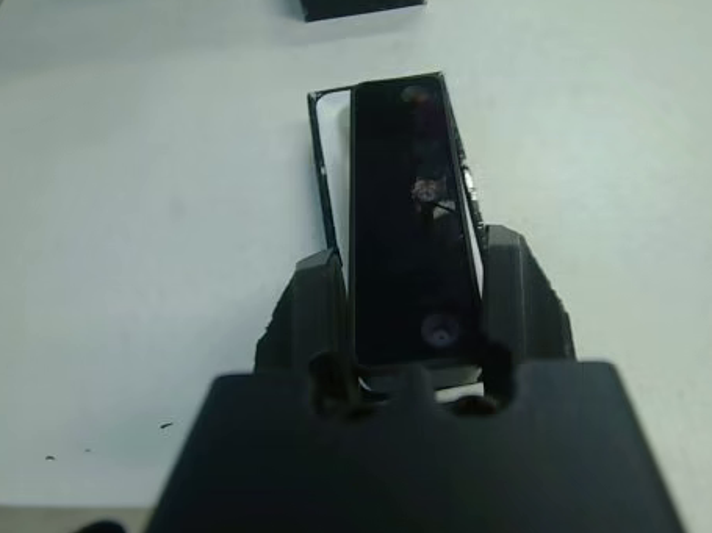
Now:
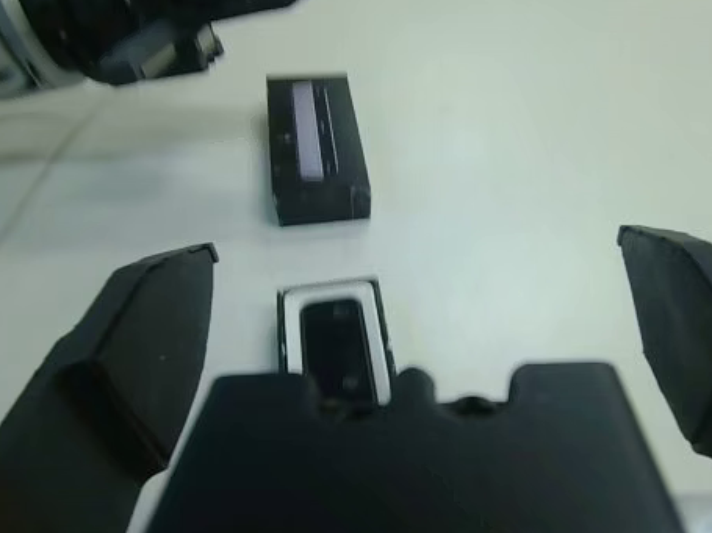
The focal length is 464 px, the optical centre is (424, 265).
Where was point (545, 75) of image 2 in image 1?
out of view
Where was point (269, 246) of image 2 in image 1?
[294, 45]
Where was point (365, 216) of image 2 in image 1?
[419, 1]
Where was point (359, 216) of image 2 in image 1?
[411, 2]
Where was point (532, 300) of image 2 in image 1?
[654, 104]
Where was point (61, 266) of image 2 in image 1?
[45, 84]
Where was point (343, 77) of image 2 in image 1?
out of view
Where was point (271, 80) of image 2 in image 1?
out of view
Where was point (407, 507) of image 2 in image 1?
on the gripper
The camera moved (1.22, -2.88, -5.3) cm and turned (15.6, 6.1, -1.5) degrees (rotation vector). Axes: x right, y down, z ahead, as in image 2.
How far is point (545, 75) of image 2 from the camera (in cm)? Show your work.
In image 1: out of view, so can't triangulate
Depth ≈ 39.0 cm
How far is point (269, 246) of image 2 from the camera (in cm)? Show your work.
In image 1: (294, 45)
Lens distortion: small
With the camera's turn undone = (294, 45) rotated by (-15.6, -6.1, 1.5) degrees = (257, 177)
Parallax in y = 177 − 246 = -69 px
Pixels from centre = 177 − 265 = -88 px
Depth = (focal length × move down − pixels from centre × move ahead) / parallax = (464 × (-2.88) − (-88) × (-5.3)) / (-69) = (-1336.32 − 466.4) / (-69) = -1802.72 / (-69) = 26.1 cm
